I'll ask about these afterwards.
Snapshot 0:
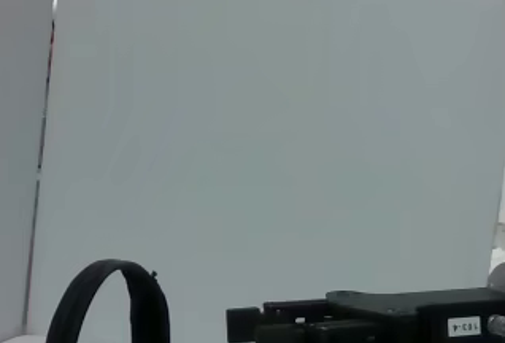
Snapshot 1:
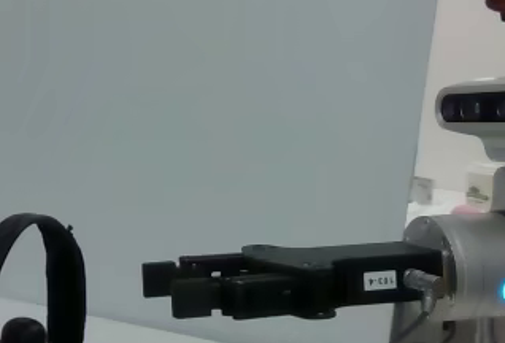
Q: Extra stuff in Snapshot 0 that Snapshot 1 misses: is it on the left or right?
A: left
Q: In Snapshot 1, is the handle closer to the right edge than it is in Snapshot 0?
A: no
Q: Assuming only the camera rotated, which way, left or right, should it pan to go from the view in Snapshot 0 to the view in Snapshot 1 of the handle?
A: right
